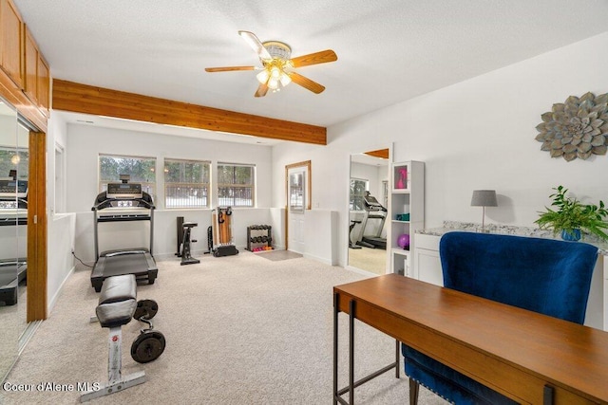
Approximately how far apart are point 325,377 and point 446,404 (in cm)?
82

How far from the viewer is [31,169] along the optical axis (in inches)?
112

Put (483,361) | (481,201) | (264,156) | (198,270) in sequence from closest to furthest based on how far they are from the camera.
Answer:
1. (483,361)
2. (481,201)
3. (198,270)
4. (264,156)

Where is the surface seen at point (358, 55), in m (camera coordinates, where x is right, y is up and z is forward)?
(0.57, 1.53, 2.91)

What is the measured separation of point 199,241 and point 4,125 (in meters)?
4.77

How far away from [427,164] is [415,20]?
6.81ft

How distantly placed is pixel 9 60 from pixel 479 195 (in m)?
4.28

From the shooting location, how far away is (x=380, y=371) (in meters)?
2.07

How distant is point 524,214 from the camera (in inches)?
118

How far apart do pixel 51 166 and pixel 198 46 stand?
2.38 m

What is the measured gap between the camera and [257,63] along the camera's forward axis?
315 centimetres

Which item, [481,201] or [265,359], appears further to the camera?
[481,201]

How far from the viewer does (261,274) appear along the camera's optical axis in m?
4.88

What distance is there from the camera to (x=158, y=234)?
618cm

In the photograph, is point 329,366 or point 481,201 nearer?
point 329,366

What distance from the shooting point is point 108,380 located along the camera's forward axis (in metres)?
1.99

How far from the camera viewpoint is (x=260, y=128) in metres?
5.07

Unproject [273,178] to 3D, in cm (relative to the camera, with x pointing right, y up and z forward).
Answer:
(-87, 67, 789)

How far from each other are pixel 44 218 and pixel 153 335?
183 cm

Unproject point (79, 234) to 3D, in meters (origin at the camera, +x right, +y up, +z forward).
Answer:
(-4.33, -0.62, 5.38)

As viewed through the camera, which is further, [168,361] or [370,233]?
[370,233]

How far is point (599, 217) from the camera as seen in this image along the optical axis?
2.32 m

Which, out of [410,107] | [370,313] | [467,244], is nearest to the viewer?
[370,313]
